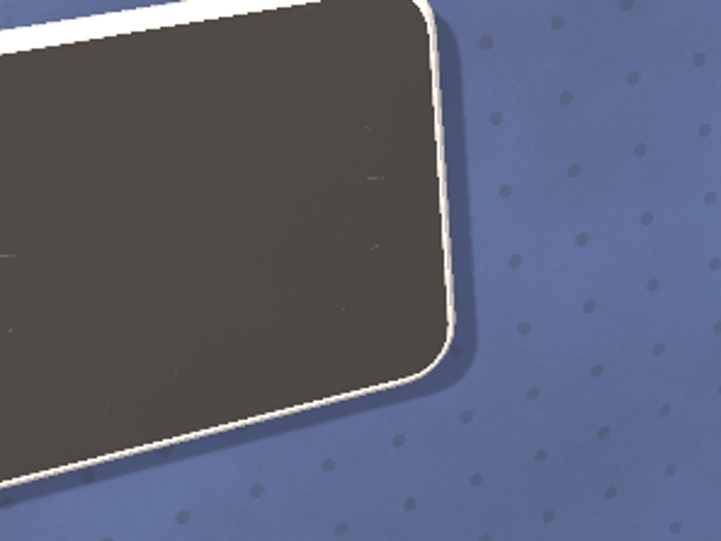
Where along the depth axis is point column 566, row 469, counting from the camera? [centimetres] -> 25.7
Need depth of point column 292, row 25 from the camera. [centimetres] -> 19.7
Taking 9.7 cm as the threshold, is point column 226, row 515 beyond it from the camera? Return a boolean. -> True
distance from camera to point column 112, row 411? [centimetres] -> 20.8
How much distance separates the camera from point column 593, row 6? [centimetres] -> 22.4
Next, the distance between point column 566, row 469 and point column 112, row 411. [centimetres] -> 9.4
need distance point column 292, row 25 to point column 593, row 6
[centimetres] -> 5.8
